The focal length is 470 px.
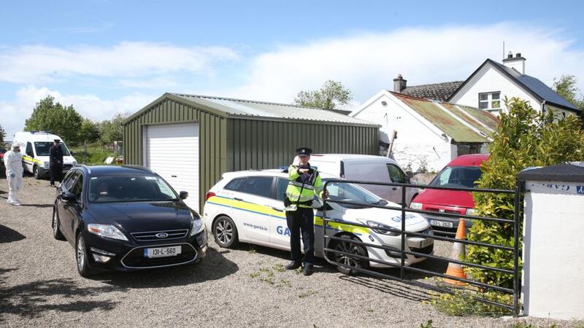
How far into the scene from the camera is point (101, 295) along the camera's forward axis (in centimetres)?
602

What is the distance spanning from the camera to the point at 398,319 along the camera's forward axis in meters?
5.20

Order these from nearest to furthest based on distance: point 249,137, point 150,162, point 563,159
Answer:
point 563,159, point 249,137, point 150,162

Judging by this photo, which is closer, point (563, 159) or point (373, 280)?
point (563, 159)

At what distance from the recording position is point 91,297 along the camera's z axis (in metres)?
5.91

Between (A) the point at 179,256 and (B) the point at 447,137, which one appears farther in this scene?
(B) the point at 447,137

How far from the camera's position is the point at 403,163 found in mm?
17656

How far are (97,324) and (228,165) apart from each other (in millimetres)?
7111

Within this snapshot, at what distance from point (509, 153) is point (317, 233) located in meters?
3.12

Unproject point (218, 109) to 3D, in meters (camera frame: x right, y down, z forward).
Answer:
(-1.89, -1.40, 12.12)

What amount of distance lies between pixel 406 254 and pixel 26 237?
7.54 meters

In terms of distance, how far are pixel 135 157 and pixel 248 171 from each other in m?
7.93

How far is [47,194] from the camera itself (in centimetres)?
1658

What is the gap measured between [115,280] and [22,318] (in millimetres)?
1627

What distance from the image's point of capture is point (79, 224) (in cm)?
691

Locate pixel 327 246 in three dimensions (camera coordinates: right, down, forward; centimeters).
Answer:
(54, 125, 717)

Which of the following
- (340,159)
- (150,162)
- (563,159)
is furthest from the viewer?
(150,162)

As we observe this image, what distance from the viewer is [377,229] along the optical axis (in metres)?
6.36

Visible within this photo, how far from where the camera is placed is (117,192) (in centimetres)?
778

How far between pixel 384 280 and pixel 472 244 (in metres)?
1.86

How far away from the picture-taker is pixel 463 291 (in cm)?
550

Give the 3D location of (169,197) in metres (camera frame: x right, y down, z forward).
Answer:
(-2.10, 0.58, 8.10)

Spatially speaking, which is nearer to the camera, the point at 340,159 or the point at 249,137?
the point at 340,159
